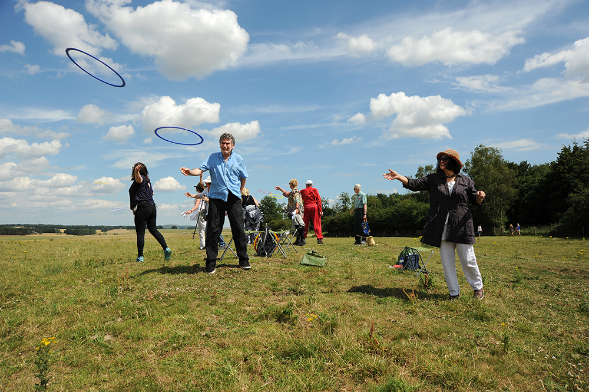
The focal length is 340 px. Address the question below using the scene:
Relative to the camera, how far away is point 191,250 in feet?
34.9

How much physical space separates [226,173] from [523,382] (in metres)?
5.42

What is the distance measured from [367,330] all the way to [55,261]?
8.81 metres

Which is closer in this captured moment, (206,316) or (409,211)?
(206,316)

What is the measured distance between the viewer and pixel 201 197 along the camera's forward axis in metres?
10.5

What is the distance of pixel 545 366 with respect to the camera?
3.26m

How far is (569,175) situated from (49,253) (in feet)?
171

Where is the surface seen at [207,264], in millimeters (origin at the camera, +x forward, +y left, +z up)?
(6559, 1680, -1321)

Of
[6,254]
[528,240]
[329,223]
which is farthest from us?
[329,223]

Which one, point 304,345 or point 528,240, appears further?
point 528,240

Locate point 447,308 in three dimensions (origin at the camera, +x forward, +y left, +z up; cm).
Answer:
(489, -221, -162)

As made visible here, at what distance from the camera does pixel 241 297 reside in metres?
5.18

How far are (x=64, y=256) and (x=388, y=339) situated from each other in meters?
10.1

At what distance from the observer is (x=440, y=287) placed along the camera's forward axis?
240 inches

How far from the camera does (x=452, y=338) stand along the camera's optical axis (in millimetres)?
3863

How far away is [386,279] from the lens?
663cm

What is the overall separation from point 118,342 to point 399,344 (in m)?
3.10

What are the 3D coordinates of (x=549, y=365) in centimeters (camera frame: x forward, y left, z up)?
(326, -245, -163)

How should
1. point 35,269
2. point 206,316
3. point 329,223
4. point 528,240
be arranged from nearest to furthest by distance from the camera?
point 206,316, point 35,269, point 528,240, point 329,223

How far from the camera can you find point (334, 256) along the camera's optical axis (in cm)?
991

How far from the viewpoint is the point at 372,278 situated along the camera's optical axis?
6.70 metres

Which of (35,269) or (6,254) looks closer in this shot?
(35,269)

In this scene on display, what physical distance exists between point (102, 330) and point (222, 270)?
2.74 metres
